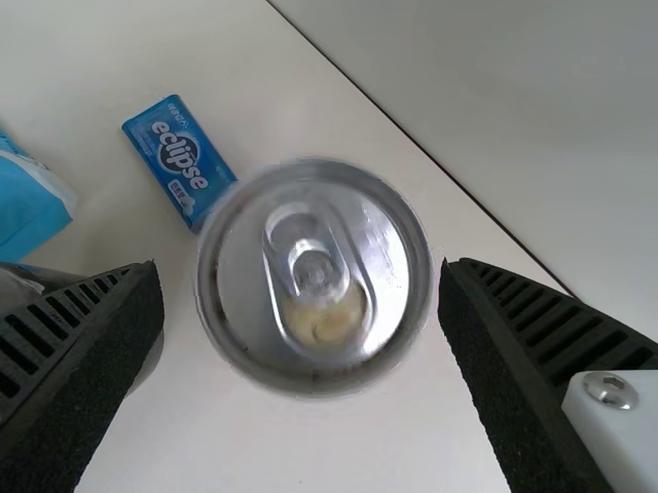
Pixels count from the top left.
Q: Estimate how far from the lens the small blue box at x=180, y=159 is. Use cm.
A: 23.4 centimetres
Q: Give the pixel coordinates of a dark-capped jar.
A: not in view
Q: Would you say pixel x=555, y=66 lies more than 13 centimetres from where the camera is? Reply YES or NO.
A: YES
